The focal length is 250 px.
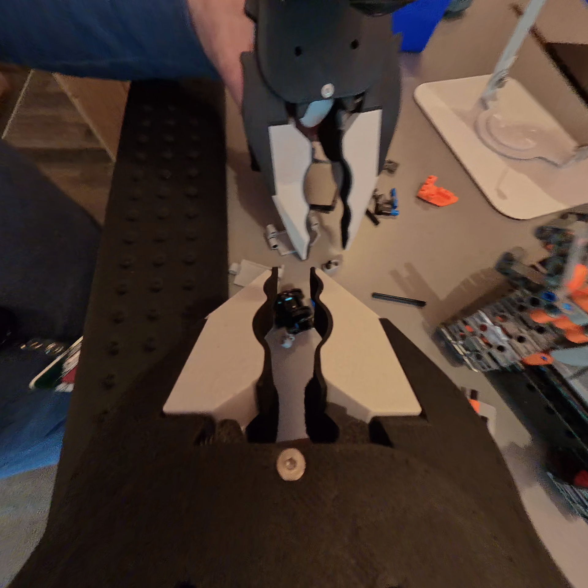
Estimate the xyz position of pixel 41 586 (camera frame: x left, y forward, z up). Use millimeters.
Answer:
(39, 38, -45)

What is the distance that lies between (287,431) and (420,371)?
133 mm

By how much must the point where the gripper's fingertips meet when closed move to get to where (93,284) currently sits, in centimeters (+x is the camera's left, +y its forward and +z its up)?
(14.8, 2.9, -0.8)

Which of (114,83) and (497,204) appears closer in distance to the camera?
(497,204)

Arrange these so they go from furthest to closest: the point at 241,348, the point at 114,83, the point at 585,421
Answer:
the point at 114,83 > the point at 585,421 > the point at 241,348

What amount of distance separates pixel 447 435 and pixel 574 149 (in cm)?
41.0

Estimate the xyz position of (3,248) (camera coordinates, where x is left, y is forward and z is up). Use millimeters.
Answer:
(176, 150, 28)

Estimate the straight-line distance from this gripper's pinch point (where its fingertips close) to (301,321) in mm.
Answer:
47

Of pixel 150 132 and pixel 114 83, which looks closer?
pixel 150 132

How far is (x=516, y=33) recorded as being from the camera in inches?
10.47

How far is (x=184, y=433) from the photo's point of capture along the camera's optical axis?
2.28 inches

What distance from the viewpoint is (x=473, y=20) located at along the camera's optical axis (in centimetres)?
41.0

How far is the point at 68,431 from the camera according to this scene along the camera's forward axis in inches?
5.83

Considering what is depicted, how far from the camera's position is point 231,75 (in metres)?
0.16

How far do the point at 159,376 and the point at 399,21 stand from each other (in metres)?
0.49

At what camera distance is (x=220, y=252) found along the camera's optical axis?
0.20 meters

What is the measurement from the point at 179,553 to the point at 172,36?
0.28m

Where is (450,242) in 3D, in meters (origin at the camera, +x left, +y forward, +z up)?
(-0.156, 0.246, 0.052)

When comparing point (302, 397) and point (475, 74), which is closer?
point (302, 397)

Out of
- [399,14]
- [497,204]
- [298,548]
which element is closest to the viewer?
[298,548]

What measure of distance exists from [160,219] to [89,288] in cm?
8.0

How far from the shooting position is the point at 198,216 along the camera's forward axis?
0.21 m

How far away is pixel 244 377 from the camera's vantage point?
71 millimetres

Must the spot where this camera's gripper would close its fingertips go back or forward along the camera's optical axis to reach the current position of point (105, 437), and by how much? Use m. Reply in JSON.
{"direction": "back", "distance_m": 0.095}

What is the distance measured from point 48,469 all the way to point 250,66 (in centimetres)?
157.6

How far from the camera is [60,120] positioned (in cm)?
167.4

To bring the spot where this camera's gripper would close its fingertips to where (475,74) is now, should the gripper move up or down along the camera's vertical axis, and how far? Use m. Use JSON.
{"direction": "up", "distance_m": 0.300}
